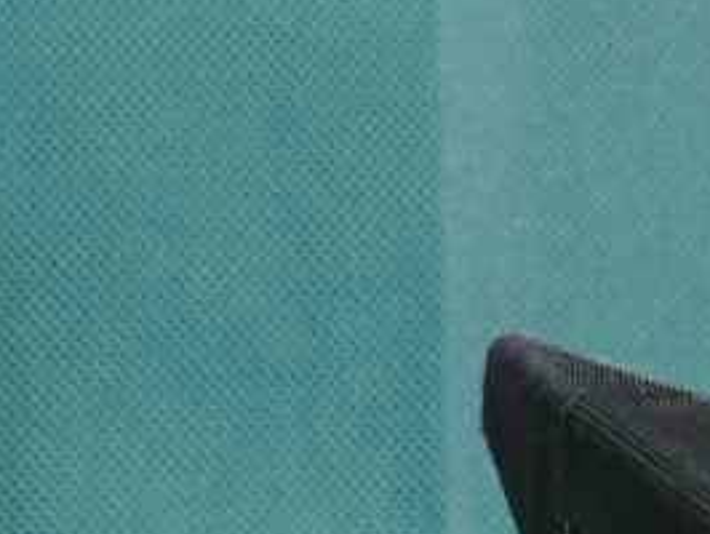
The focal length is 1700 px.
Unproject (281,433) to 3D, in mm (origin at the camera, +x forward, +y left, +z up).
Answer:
(223, 10, -22)

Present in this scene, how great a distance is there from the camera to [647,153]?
23.7 centimetres

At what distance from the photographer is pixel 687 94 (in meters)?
0.239

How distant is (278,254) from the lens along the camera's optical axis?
0.741ft

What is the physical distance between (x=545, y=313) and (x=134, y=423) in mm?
57

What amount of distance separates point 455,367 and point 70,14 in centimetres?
6.9

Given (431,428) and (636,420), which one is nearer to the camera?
(636,420)

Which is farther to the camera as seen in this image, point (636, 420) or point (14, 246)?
point (14, 246)

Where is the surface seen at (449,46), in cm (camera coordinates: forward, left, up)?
(23.4, -1.3, 3.0)

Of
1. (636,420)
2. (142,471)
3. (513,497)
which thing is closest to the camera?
(636,420)

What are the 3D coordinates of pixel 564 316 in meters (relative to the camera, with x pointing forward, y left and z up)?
(0.232, -0.028, -0.007)

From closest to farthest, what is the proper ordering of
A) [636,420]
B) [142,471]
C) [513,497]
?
[636,420] < [513,497] < [142,471]

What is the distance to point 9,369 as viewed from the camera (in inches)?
8.54

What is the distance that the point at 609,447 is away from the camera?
12.7 centimetres

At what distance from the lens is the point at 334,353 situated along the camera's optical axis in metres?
0.225

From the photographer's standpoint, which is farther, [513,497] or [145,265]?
[145,265]

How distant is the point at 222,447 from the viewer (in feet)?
0.725

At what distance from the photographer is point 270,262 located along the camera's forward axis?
225mm

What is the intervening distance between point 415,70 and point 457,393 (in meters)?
0.044

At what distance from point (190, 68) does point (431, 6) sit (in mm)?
34

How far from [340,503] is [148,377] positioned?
30 mm

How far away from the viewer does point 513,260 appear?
232 millimetres
